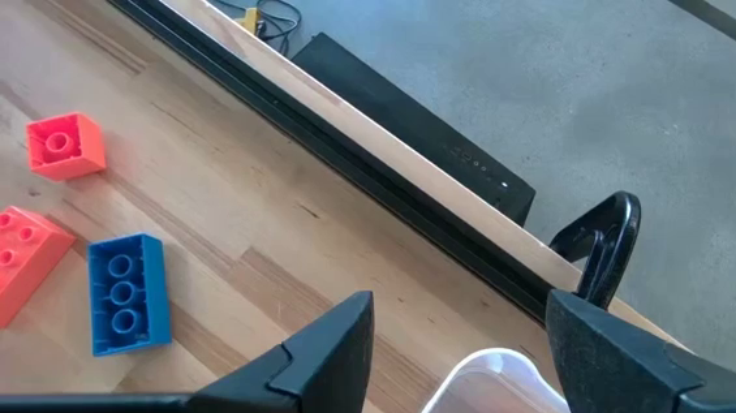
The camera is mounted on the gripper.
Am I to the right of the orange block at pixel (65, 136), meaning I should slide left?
Yep.

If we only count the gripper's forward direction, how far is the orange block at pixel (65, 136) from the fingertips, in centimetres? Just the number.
16.7

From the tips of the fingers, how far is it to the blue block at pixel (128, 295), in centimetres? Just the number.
22.8

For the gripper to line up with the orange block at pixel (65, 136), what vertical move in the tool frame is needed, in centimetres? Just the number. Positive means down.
-2.3

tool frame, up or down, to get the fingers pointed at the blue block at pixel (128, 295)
down

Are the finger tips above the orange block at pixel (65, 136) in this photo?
Nope.

